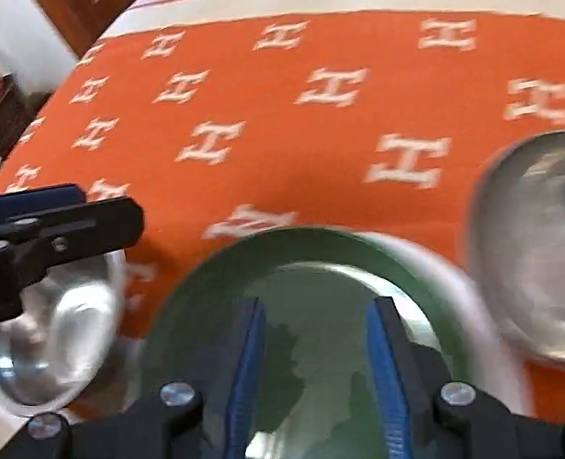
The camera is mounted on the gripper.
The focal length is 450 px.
Camera-to-point (434, 171) range?
Answer: Approximately 0.289 m
From the camera, how far is point (535, 385)?
Answer: Approximately 0.198 m
I'd like to know the distance between point (29, 95) and point (101, 116).
Answer: Approximately 1.288 m
I want to know how far point (0, 12) is from point (524, 210).
Answer: Approximately 1.740 m
What depth does the camera see point (101, 116) at?
Answer: Approximately 0.482 m
What is the true 3D distance from point (535, 385) to point (528, 203)?
Answer: Approximately 0.097 m
